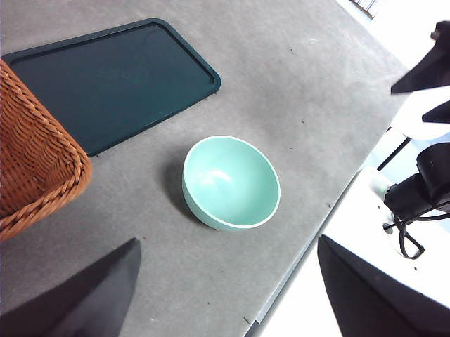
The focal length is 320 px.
[request] Tell me how far the end effector's fingertips are from the basket located at (35, 169). Round it.
[reply] Approximately 28 centimeters.
